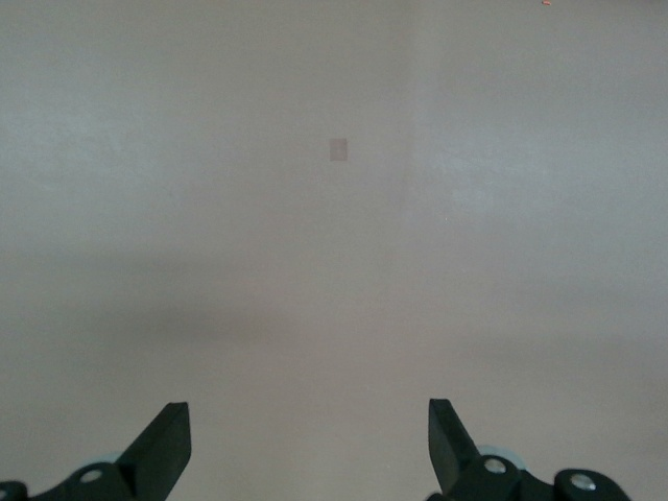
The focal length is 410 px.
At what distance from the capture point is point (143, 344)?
0.570 meters

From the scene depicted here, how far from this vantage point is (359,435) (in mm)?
600

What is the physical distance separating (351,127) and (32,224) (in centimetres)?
45.1

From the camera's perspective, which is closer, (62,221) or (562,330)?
(62,221)

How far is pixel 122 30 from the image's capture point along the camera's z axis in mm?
519

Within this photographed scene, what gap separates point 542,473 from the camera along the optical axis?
619 mm

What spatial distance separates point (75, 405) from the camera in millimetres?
576

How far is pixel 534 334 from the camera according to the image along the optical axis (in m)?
0.591

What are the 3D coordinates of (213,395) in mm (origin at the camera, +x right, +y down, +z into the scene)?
(-179, 203, 583)

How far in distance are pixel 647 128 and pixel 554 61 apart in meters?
0.165

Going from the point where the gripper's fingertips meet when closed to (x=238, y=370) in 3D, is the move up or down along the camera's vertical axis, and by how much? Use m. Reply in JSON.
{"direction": "down", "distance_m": 0.103}

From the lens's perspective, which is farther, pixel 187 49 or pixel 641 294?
pixel 641 294

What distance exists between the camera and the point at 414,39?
0.535 m

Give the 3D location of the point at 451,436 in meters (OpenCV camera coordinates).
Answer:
(0.034, 0.054, 0.120)

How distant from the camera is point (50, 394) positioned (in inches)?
22.54

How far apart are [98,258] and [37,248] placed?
8.3cm

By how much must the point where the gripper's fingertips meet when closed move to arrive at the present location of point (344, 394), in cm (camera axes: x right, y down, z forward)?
(2.2, 14.1, 42.7)

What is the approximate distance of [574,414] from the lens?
1.999 ft

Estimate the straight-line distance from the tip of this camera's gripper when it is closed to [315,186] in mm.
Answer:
420

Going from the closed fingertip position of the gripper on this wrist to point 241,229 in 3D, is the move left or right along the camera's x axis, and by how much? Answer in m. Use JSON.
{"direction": "left", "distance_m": 0.121}

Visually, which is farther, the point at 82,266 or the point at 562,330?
the point at 562,330

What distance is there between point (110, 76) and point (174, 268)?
0.870ft

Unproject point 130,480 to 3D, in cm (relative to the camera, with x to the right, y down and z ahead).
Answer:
(-5.7, 6.3, 11.2)

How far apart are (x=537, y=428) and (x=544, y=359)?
10.9cm

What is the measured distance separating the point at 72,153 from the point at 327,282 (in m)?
0.383
